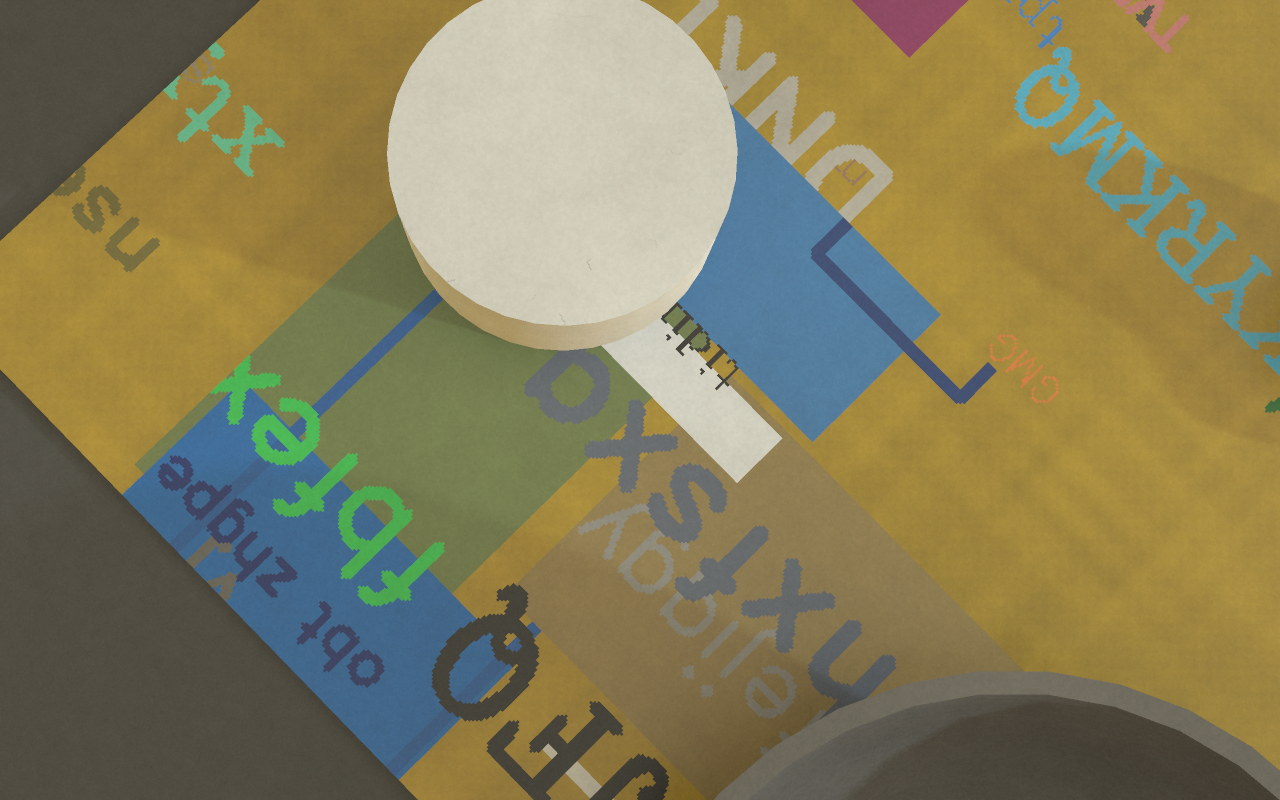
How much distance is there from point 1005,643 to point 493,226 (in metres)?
0.099

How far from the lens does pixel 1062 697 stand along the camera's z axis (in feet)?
0.880

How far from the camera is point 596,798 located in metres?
0.303

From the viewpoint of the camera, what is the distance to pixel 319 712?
0.304 metres

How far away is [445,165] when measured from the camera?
284 mm

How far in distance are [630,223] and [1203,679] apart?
11.1 cm

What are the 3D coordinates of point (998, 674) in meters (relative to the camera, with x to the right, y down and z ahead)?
(0.047, 0.036, 0.268)

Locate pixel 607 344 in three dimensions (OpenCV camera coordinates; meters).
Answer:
(-0.005, -0.008, 0.310)

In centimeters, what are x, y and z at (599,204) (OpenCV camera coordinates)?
(-0.6, -2.7, 28.4)

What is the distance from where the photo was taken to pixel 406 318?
0.309 m

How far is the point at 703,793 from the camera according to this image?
30.4 centimetres

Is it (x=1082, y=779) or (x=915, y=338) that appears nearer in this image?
(x=1082, y=779)

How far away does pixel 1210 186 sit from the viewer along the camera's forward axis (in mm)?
317

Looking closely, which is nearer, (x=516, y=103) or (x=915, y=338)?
(x=516, y=103)

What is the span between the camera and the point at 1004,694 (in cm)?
26.8

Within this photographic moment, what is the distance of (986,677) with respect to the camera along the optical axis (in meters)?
0.268

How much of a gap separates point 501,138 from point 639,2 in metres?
0.027

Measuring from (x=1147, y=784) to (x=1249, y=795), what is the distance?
0.016 m

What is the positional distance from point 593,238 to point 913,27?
69 mm
